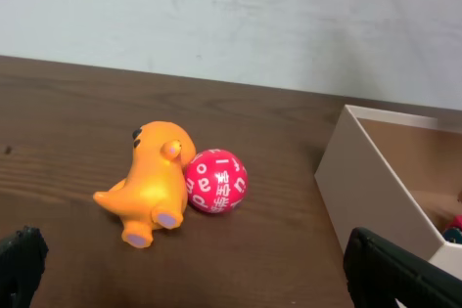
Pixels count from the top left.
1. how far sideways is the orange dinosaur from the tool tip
3.4 cm left
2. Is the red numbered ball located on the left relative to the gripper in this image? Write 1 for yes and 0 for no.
0
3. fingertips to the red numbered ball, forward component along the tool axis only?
Approximately 17.4 cm
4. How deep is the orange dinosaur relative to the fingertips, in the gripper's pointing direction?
Approximately 13.4 cm
